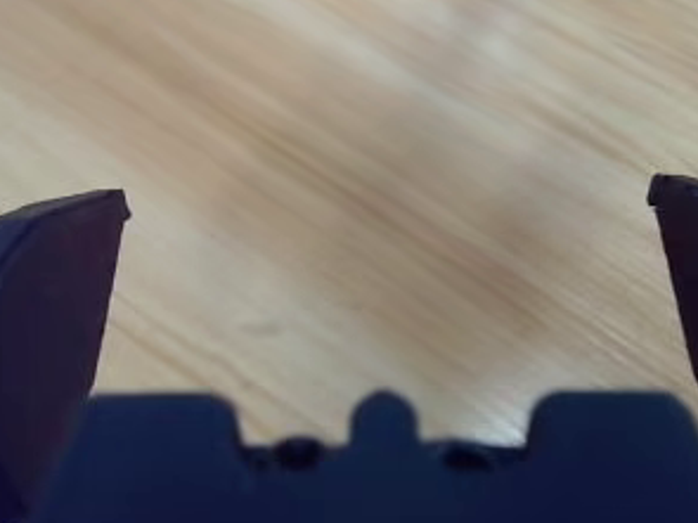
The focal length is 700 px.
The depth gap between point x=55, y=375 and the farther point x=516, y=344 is 143 millimetres.
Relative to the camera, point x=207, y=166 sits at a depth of 264 millimetres.
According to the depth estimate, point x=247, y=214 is 260 millimetres from the camera.
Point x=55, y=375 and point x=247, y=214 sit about 165 millimetres from each other.
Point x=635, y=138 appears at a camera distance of 245 millimetres.
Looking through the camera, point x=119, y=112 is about 272 millimetres away.
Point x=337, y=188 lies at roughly 257 millimetres from the camera.
